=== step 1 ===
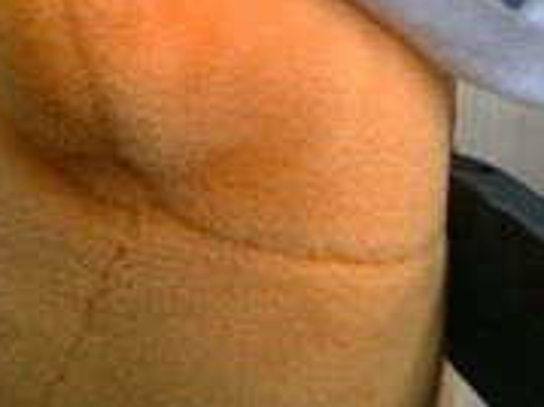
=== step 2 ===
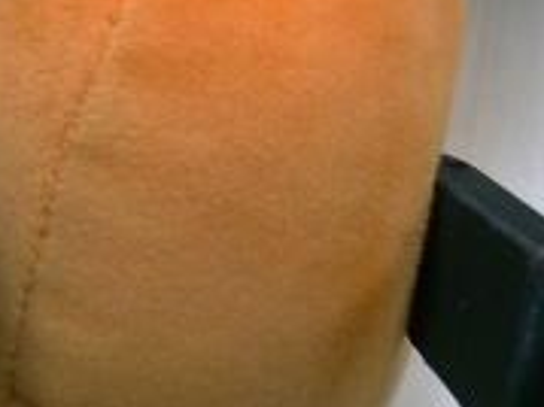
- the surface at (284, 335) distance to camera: 0.077 m
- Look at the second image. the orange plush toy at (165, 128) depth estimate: 0.069 m
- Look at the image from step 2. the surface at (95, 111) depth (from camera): 0.068 m
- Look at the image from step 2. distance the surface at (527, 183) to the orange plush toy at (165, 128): 0.148 m
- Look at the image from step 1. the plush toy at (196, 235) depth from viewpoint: 0.066 m
